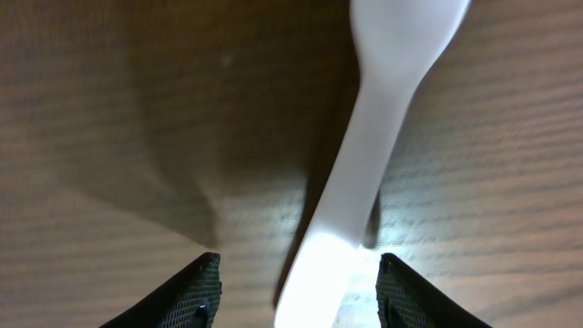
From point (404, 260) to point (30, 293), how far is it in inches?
5.69

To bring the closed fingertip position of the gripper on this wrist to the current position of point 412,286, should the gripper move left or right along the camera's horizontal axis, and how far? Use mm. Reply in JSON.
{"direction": "right", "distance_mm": 30}

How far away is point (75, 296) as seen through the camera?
0.381 feet

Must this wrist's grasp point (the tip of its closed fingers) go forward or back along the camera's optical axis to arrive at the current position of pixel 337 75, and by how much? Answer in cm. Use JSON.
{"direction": "back", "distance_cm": 1.9}

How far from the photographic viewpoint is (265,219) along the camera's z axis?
3.84 inches

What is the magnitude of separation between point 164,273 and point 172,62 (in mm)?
77

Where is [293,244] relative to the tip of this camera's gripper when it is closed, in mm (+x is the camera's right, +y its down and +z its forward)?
(1, -6, 7)

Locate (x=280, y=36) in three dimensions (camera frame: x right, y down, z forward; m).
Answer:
(-0.003, -0.031, 0.073)

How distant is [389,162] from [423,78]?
0.025 m

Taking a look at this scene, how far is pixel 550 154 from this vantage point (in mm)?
86

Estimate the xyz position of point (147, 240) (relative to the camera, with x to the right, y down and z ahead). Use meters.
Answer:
(-0.051, 0.027, 0.103)

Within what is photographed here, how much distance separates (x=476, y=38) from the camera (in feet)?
0.237

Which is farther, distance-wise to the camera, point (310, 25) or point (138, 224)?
point (138, 224)

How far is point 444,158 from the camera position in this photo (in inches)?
3.42

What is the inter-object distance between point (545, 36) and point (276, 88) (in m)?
0.067

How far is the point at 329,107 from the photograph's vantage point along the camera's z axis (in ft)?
0.264

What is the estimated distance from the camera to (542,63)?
7.4cm

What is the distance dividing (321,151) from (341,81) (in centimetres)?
2.1

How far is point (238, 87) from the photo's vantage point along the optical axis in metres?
0.078

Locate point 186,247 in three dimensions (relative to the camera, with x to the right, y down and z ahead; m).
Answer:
(-0.038, 0.029, 0.104)

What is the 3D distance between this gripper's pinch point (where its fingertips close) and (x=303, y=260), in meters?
0.007

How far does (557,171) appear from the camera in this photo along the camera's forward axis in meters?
0.088

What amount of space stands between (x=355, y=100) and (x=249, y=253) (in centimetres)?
6.4

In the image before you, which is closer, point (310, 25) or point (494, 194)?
point (310, 25)
